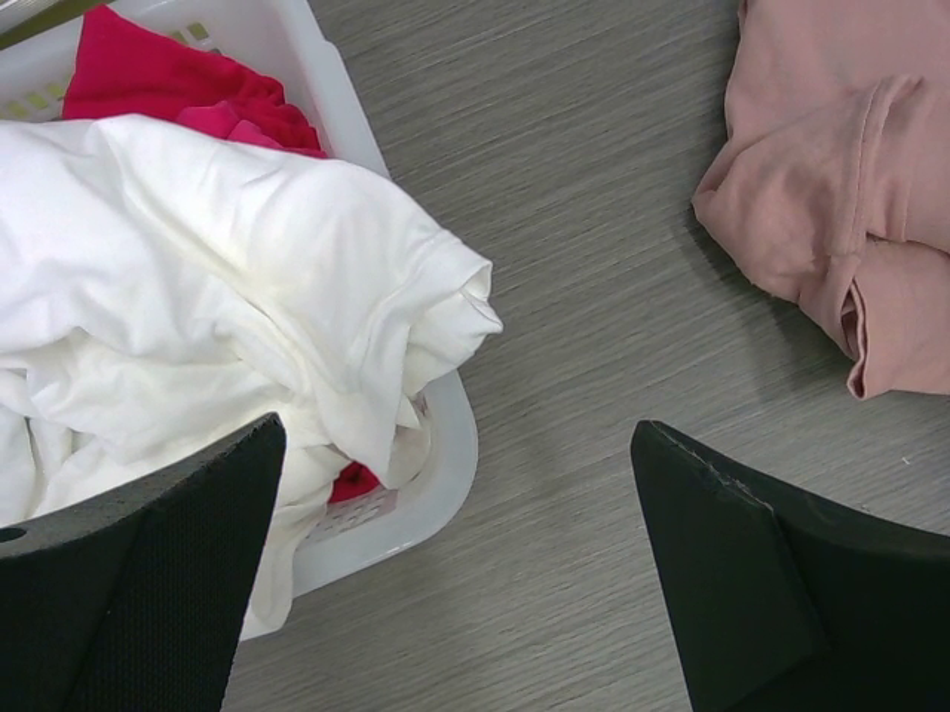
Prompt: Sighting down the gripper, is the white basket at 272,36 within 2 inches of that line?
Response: No.

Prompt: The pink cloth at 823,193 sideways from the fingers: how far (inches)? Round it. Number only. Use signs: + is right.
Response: +6

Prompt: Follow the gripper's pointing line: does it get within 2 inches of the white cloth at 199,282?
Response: No.

